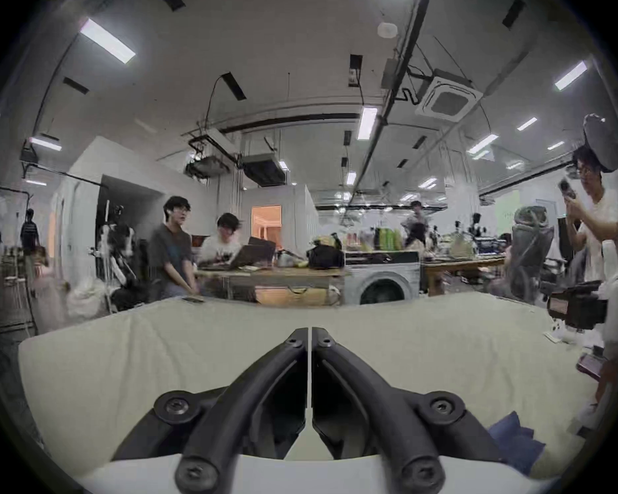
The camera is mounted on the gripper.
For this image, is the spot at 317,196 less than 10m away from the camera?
Yes.

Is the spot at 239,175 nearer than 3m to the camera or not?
No.

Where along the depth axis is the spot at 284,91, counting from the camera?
3.7m.

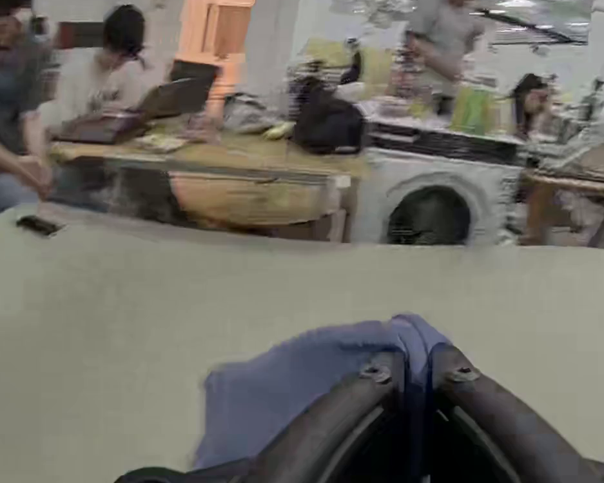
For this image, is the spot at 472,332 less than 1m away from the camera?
Yes.

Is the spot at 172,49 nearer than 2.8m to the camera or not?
No.

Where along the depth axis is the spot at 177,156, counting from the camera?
1.0m.

